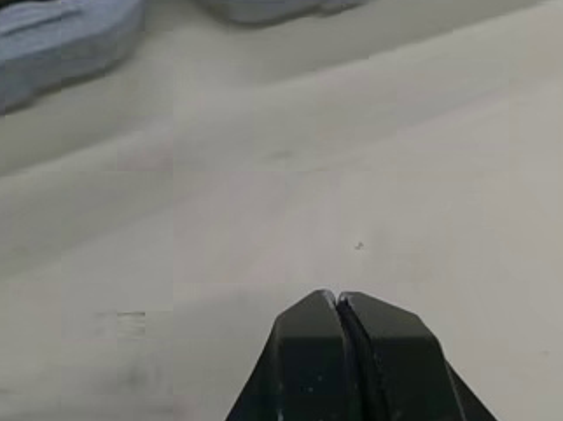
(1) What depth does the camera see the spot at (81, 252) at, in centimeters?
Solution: 12.9 centimeters
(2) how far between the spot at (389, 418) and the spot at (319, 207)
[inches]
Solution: 3.0 inches
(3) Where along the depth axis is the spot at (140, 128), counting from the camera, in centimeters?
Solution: 13.7 centimeters
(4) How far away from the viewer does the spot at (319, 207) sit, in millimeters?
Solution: 137 millimeters
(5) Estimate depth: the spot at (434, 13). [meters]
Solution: 0.153 meters
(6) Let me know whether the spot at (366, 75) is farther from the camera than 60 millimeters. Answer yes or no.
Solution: yes
